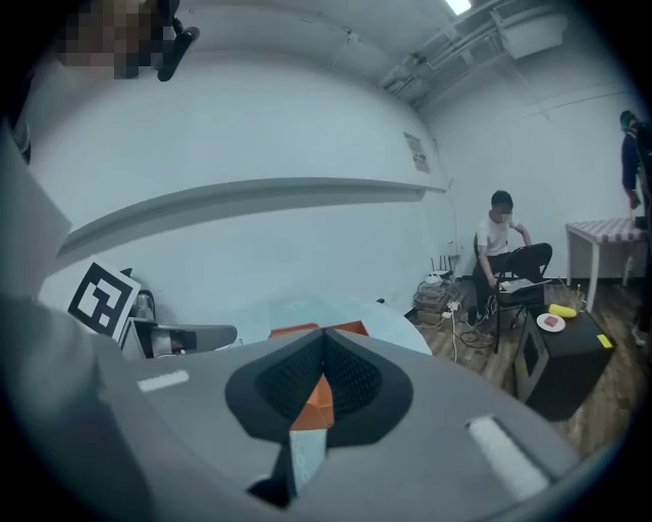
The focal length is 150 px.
From where the picture was taken, the surface at <409, 156> is about 4.8 ft away.
Of the surface at <317, 173> and the surface at <373, 116>, nearest the camera position is the surface at <317, 173>.
From where the picture was taken, the surface at <395, 198> is about 4.9 ft away.
The surface at <289, 288> lies at roughly 3.3 ft from the camera.
The distance from the camera to the surface at <393, 119> is 4.6 ft.
